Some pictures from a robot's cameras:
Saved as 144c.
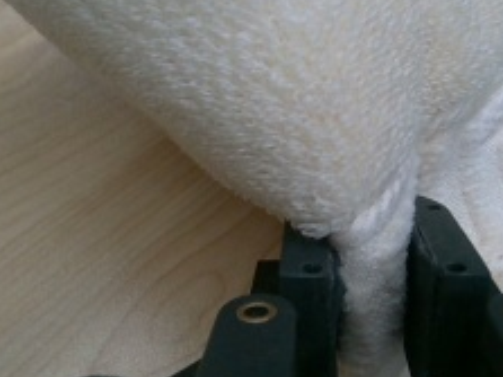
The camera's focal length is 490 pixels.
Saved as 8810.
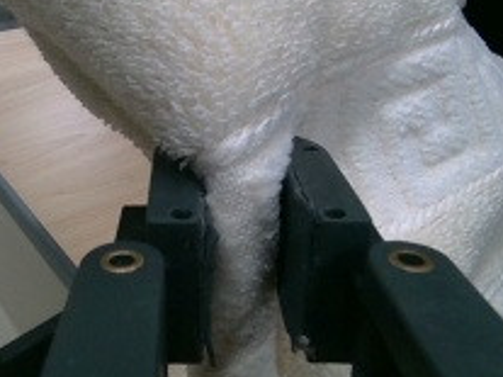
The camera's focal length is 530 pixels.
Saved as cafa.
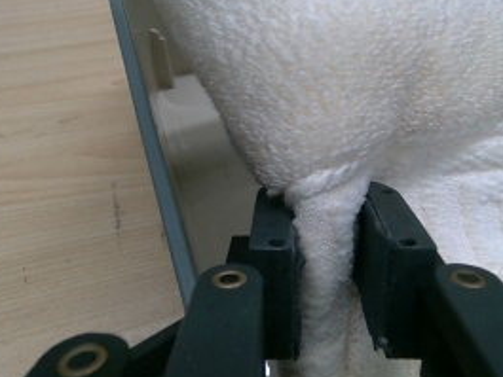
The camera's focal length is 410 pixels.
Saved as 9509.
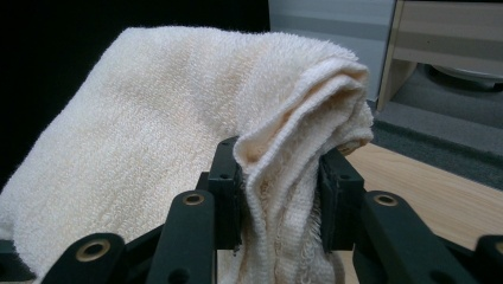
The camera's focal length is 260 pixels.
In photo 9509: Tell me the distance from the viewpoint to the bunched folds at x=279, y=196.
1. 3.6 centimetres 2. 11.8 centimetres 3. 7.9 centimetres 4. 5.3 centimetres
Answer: 3. 7.9 centimetres
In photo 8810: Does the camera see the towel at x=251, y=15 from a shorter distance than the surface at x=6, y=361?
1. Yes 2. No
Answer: 2. No
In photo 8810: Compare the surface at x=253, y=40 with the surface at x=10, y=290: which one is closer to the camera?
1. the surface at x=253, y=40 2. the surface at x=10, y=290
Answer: 1. the surface at x=253, y=40
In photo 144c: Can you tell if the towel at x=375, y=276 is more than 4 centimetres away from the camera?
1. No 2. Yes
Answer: 2. Yes
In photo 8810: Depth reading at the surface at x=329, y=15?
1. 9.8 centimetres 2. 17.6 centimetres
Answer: 1. 9.8 centimetres
